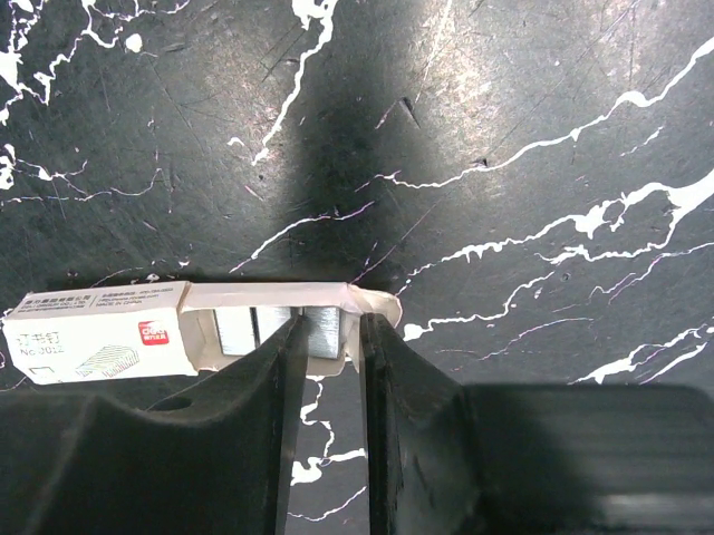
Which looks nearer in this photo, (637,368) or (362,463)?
(637,368)

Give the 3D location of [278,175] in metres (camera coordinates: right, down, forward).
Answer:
(-0.024, -0.029, 0.133)

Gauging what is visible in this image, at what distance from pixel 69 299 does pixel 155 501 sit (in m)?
0.123

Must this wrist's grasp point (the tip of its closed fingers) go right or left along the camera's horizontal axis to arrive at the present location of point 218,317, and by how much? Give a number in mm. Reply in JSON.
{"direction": "left", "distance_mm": 40}

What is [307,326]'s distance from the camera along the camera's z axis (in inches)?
5.96

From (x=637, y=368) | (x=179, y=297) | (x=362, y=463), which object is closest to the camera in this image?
(x=179, y=297)

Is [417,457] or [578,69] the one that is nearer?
[417,457]

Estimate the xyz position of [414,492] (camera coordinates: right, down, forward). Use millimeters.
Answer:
(8, 30, 60)

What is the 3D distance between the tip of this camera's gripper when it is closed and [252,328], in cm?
3.0

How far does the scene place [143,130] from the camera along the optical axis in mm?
127

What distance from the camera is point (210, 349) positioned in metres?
0.156

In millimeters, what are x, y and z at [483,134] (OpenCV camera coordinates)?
(36, -40, 126)

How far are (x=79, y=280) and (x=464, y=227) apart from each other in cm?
13.3

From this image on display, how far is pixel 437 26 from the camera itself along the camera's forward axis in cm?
11.3

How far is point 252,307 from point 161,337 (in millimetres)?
30

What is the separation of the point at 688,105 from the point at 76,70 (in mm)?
170

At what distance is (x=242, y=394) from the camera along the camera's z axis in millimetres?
77

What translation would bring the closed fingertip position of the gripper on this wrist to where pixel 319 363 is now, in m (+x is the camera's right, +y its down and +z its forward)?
(-0.006, 0.018, 0.014)

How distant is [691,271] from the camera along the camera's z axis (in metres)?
0.146

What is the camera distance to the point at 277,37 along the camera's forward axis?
11.5 centimetres

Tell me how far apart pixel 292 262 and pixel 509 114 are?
0.080 metres

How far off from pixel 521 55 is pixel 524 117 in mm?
16

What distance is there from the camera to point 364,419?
179 mm

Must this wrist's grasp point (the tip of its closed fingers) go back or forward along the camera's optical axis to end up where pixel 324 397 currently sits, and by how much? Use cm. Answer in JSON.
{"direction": "forward", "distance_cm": 2.7}

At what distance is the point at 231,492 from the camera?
61 millimetres

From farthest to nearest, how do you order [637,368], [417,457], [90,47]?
[637,368]
[90,47]
[417,457]
